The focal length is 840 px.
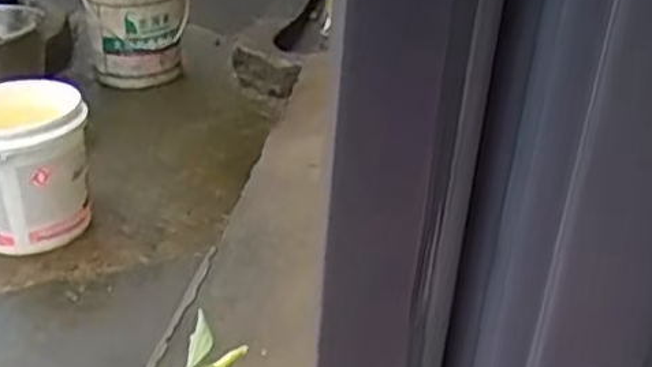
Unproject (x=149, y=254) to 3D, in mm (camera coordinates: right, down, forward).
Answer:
(-319, 129, 1495)

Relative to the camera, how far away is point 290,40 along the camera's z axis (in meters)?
2.350

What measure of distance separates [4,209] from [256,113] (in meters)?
0.807

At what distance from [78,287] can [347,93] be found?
112.0cm

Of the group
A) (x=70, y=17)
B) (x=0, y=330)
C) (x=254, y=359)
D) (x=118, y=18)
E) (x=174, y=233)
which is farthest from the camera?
(x=70, y=17)

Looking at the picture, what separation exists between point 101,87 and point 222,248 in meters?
0.957

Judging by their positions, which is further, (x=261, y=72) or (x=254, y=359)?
(x=261, y=72)

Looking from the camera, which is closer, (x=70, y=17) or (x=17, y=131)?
(x=17, y=131)

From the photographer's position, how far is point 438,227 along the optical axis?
1.422 feet

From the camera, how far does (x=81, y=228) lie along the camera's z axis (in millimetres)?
1511

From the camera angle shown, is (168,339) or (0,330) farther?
(0,330)

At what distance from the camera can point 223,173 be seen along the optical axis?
71.00 inches

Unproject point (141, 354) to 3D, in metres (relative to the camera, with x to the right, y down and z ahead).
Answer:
(-0.300, 0.278, 1.344)

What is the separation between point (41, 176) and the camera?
141.7cm

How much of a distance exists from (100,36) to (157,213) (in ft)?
2.013

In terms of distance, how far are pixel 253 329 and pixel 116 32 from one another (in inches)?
43.68

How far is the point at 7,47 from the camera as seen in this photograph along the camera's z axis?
1662mm

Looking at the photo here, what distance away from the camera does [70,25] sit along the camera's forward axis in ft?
7.344

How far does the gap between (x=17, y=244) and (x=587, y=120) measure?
124.3 centimetres

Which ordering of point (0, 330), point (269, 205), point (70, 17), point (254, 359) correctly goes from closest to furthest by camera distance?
point (254, 359) → point (0, 330) → point (269, 205) → point (70, 17)

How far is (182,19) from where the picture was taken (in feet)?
6.704

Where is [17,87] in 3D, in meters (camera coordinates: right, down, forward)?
(-0.556, -0.172, 1.467)

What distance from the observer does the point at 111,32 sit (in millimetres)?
2015
